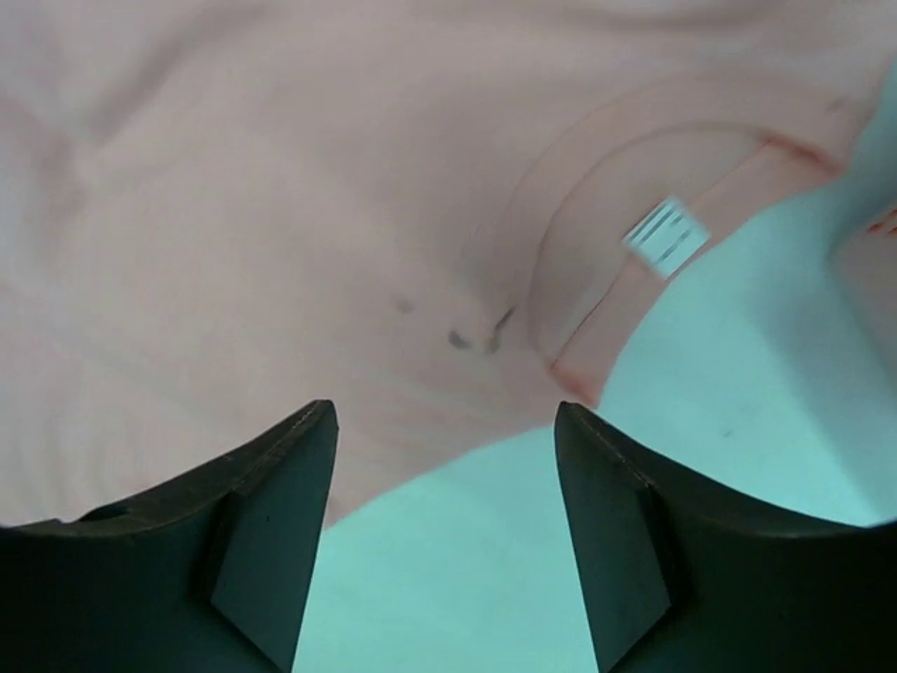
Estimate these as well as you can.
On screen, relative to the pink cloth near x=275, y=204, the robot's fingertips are lower.
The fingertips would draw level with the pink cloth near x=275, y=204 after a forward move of 4.3 inches.
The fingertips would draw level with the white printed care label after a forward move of 4.7 inches.
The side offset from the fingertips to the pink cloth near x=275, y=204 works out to 2.8 inches to the left.
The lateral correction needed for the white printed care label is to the right.
